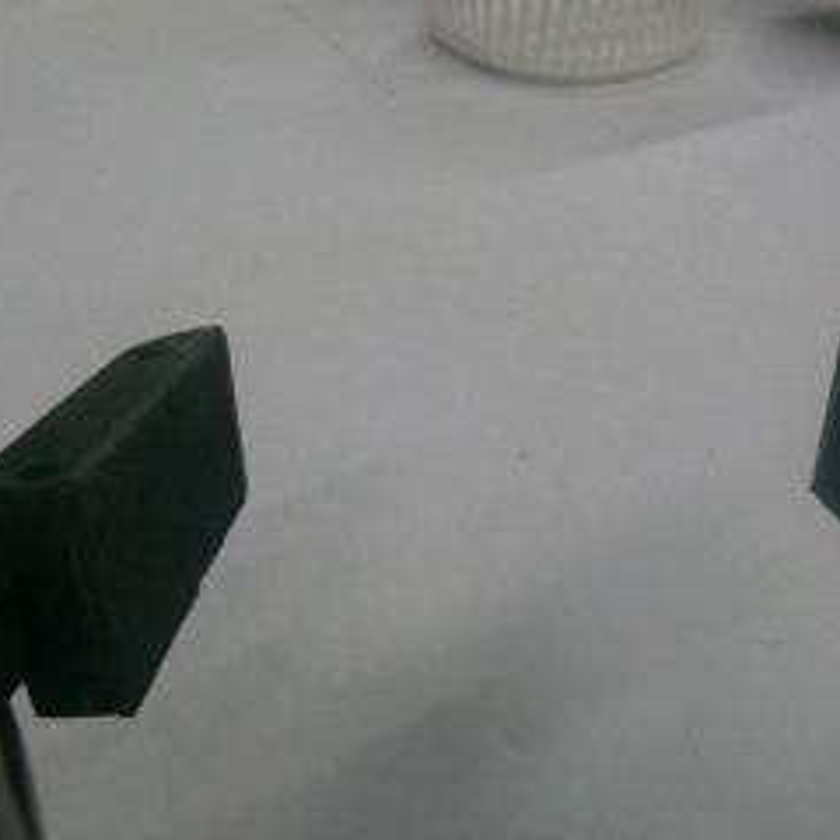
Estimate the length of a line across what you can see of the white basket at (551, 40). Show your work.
Actual span ≈ 10.5 cm
Edges: (442, 40), (698, 40)
Apparent span = 698 − 442 = 256 px
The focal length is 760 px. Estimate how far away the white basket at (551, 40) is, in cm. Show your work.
Distance from the camera = focal length × actual span ÷ apparent span = 760 × 10.5 ÷ 256 = 31.2 cm
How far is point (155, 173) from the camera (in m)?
0.235
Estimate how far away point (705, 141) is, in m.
0.280
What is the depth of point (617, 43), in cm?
29.1
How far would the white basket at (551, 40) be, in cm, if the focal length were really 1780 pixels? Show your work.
Distance from the camera = focal length × actual span ÷ apparent span = 1780 × 10.5 ÷ 256 = 73.0 cm
